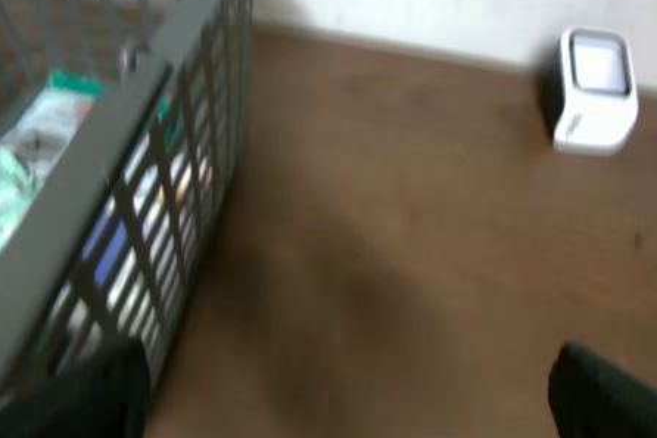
Sideways, where's the basket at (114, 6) compared to the fingertips? (Unit: cm) Answer: left: 21.8
would 80 cm of forward travel leave the gripper short of the basket
Answer yes or no. Answer: No
